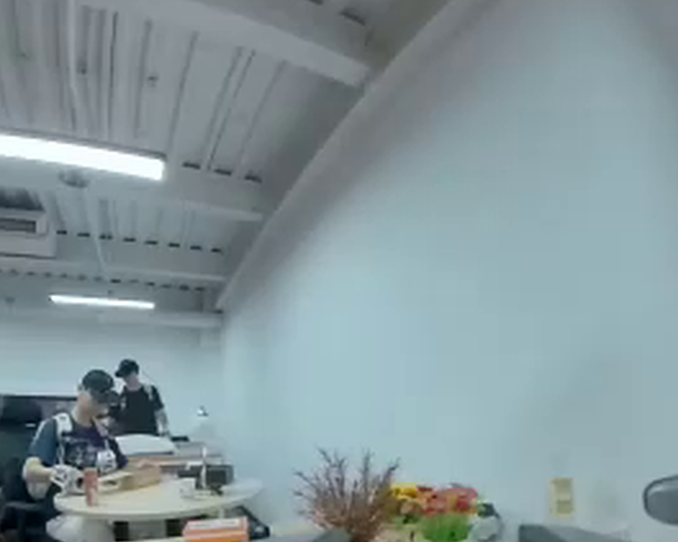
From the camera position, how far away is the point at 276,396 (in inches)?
115.76

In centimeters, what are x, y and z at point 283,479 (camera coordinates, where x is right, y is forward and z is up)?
(-47.4, 268.5, -153.8)

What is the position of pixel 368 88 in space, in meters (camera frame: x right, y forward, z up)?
(0.128, 2.040, 0.975)

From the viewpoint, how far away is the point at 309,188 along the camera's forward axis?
115.89 inches

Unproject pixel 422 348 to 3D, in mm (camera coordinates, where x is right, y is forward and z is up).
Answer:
(314, 1433, -292)

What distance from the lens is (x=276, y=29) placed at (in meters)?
1.769

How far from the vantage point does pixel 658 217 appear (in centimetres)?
71.6

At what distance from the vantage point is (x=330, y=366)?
214.6 cm

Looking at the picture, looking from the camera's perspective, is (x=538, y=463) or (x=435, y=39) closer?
(x=538, y=463)

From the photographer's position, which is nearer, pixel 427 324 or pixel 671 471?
pixel 671 471

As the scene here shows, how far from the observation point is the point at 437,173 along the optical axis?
1.558 metres

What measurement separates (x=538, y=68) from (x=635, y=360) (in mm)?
1014

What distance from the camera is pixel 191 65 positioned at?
7.881ft

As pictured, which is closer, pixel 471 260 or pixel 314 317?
pixel 471 260

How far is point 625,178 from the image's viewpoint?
81.3 centimetres

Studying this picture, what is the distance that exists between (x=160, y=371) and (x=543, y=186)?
5622mm

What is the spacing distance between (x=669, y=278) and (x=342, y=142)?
6.851 feet

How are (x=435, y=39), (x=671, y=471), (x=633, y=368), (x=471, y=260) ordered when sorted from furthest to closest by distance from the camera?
(x=435, y=39) → (x=471, y=260) → (x=633, y=368) → (x=671, y=471)

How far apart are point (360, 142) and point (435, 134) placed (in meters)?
0.732

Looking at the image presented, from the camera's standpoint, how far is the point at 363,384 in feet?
5.874

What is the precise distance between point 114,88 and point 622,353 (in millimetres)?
3155

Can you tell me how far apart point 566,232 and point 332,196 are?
1728 millimetres

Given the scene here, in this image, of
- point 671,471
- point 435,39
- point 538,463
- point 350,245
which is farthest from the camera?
point 350,245
